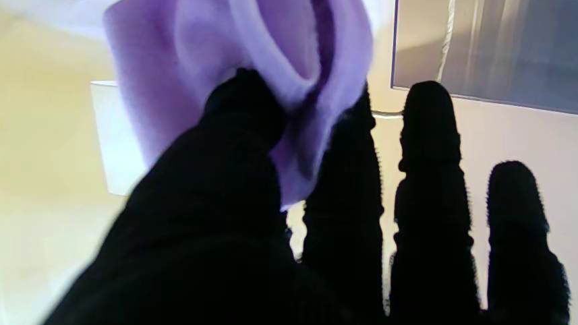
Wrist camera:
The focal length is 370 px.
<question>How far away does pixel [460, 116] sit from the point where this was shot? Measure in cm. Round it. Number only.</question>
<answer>51</answer>
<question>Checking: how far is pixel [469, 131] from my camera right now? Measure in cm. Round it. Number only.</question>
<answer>51</answer>
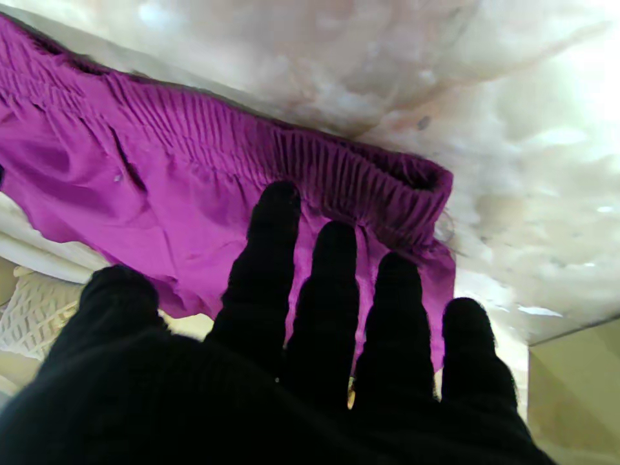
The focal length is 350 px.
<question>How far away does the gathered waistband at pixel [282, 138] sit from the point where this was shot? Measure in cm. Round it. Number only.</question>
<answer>13</answer>
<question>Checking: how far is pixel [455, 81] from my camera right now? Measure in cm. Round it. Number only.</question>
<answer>10</answer>
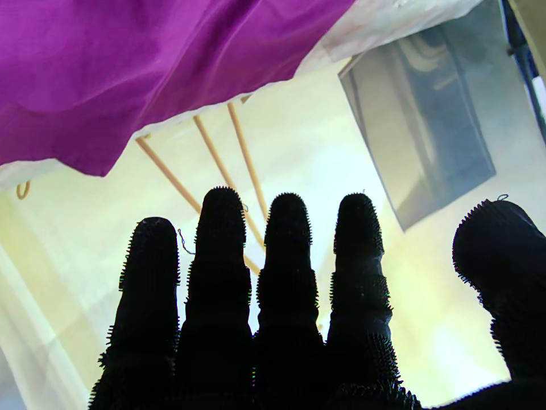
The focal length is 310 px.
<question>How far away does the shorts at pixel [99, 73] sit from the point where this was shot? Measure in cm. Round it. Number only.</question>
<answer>22</answer>
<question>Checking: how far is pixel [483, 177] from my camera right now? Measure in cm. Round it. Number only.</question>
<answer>78</answer>
